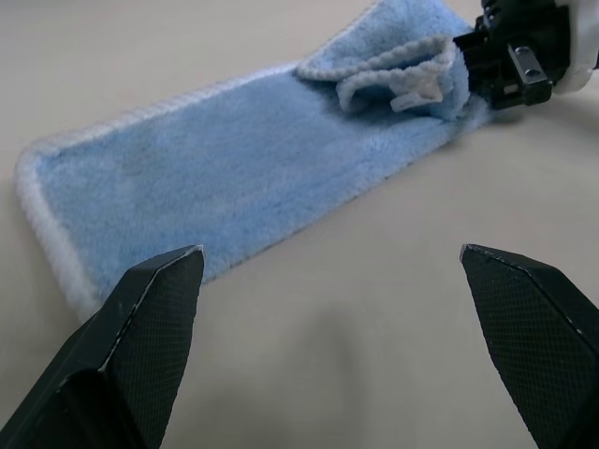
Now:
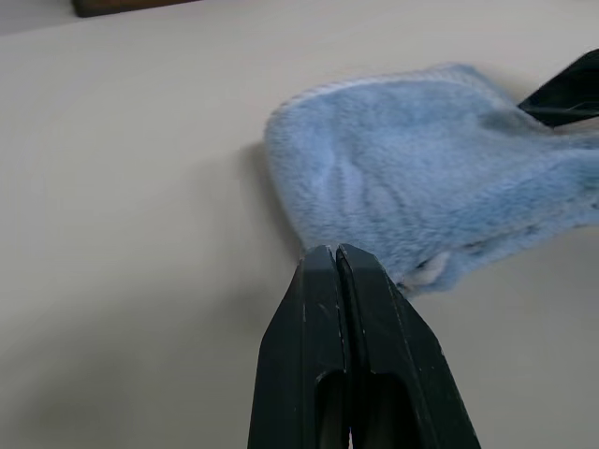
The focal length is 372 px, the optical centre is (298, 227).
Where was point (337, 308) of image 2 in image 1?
on the gripper
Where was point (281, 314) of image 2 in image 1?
on the gripper
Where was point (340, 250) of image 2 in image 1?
on the gripper
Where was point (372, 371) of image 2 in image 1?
on the gripper
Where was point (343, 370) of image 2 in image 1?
on the gripper
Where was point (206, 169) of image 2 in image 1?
out of view
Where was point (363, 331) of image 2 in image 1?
on the gripper
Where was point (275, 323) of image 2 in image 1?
on the gripper
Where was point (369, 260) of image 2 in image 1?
on the gripper
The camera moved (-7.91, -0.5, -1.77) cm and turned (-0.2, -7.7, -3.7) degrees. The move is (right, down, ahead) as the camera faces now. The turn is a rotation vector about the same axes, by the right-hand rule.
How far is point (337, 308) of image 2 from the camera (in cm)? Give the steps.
Same point in image 1: it moves with the camera, so can't triangulate
Estimated depth: about 6.9 cm
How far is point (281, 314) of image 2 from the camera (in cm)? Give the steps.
Same point in image 1: it moves with the camera, so can't triangulate
Estimated depth: about 6.9 cm
